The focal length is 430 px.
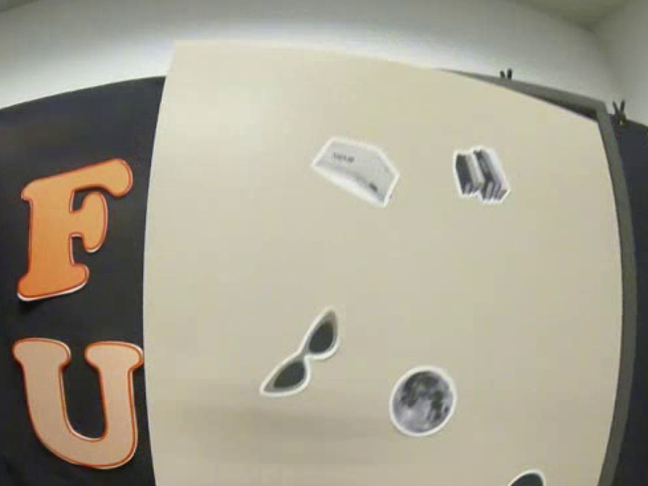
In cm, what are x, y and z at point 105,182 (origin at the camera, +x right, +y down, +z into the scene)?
(-46.9, -17.8, 86.7)

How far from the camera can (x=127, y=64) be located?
1.121 m

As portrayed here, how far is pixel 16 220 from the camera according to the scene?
832mm

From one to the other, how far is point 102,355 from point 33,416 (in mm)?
245

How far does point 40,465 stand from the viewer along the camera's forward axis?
2.214 feet

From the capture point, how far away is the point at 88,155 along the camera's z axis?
88.9cm

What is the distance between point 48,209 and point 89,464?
64.4 centimetres

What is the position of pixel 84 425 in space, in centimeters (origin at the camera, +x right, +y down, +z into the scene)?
(-49.4, 39.6, 70.8)

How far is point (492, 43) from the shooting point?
1.360m

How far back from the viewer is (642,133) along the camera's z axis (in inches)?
42.58

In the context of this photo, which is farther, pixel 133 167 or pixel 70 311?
pixel 133 167

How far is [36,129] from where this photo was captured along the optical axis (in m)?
0.912

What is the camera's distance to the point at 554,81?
131.8 centimetres

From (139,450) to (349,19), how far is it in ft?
5.221

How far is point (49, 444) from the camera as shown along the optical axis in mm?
690

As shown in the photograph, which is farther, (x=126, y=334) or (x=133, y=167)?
(x=133, y=167)

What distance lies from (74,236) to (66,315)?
195mm

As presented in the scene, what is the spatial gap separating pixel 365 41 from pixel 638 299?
121.1 centimetres

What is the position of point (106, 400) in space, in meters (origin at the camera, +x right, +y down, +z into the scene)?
(-0.433, 0.333, 0.724)

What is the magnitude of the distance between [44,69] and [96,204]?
2.544ft
